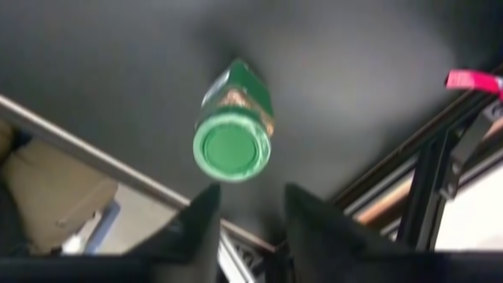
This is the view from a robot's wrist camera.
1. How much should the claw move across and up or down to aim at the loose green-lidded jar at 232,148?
left: 1.1 centimetres; up: 0.3 centimetres
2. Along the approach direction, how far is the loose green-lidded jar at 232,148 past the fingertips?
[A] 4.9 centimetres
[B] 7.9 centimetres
A
